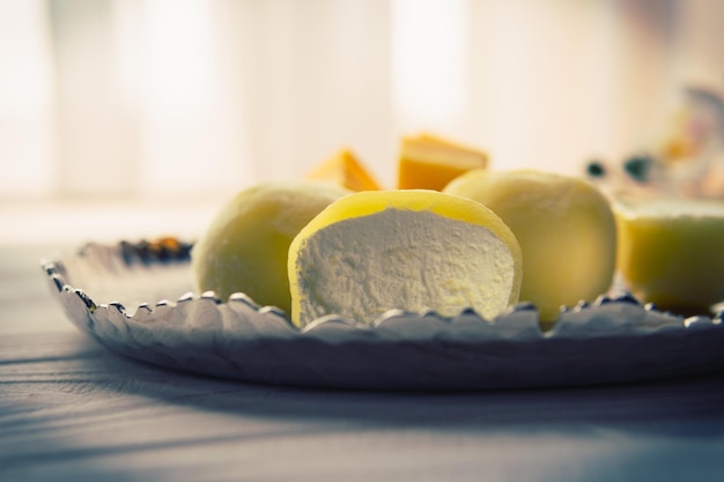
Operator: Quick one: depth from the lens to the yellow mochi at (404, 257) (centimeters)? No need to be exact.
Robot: 25 cm from the camera.
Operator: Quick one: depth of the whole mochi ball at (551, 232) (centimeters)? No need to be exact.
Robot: 29 cm from the camera.
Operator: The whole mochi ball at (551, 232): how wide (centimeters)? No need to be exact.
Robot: Around 4 cm, I'd say.
